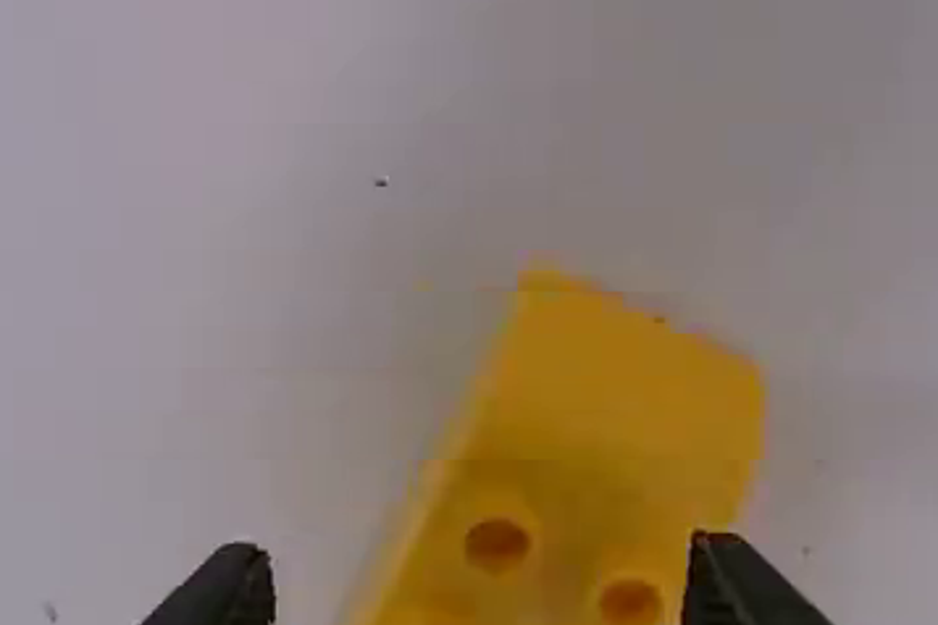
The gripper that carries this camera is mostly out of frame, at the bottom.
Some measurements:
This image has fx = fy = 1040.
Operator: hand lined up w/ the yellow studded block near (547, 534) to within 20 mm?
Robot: Yes.
